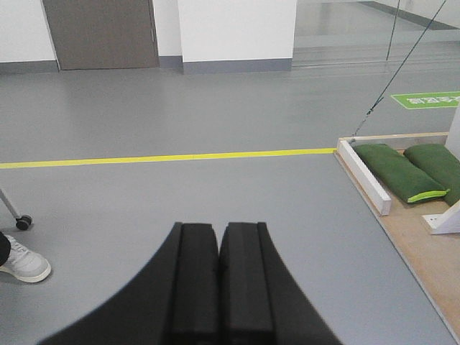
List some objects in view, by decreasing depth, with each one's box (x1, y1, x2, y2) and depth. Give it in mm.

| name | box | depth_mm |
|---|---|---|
| green pillow | [404, 144, 460, 206] | 1618 |
| green pillow | [354, 144, 447, 204] | 1471 |
| wooden platform | [336, 153, 460, 344] | 1226 |
| white sneaker | [0, 235, 51, 282] | 1210 |

